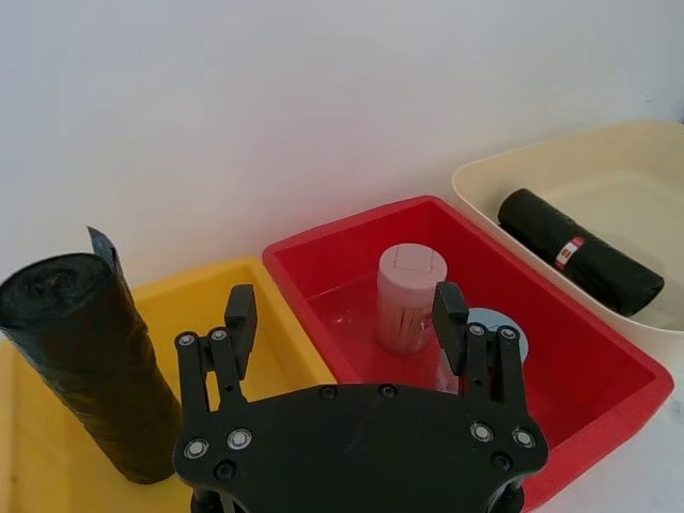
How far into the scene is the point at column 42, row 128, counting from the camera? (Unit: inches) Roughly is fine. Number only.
10
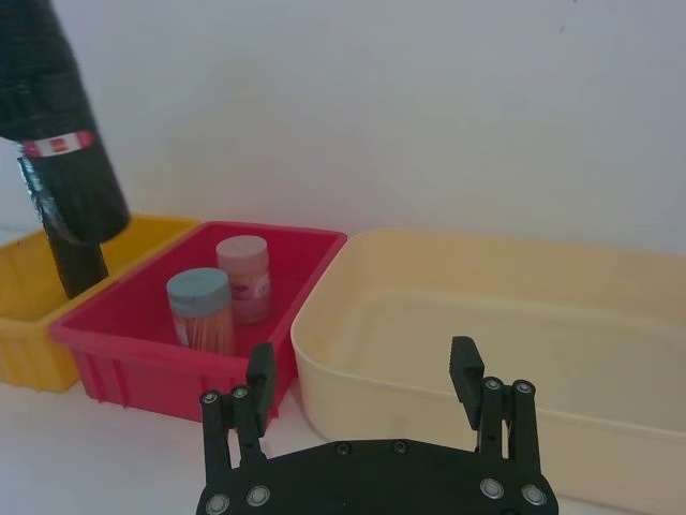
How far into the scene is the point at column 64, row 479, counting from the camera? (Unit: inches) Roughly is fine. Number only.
11
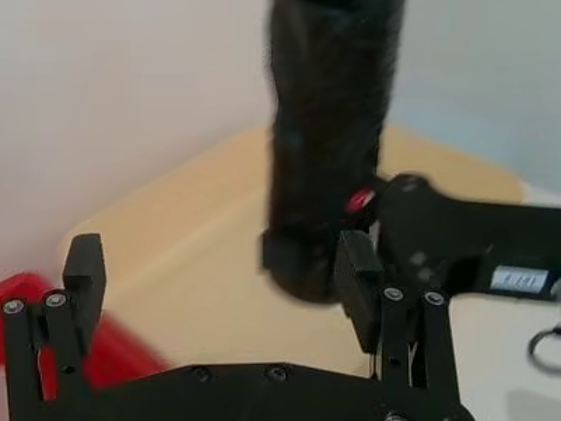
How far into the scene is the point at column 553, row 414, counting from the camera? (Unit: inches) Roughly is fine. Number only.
19
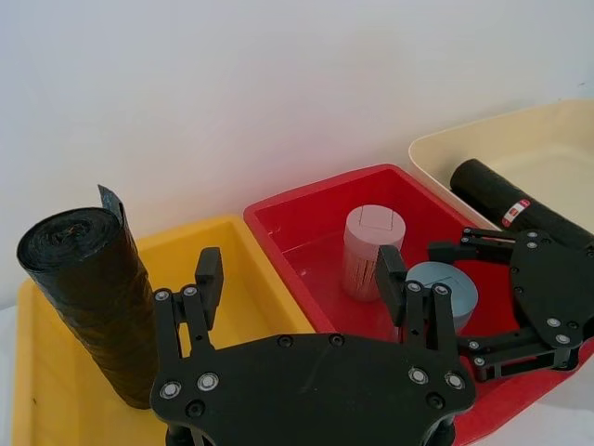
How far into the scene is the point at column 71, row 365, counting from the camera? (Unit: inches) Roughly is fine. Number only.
12
